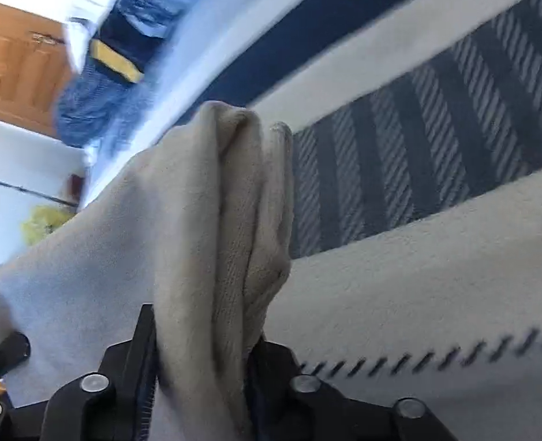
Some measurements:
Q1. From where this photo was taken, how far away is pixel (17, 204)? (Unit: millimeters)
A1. 1795 mm

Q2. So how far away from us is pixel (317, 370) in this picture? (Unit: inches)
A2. 7.4 in

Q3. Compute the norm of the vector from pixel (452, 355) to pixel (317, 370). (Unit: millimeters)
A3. 80 mm

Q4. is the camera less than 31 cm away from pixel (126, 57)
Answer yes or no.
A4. no

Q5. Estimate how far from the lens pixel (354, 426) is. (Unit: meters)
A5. 0.067 m

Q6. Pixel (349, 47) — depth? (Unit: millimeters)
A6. 245 mm

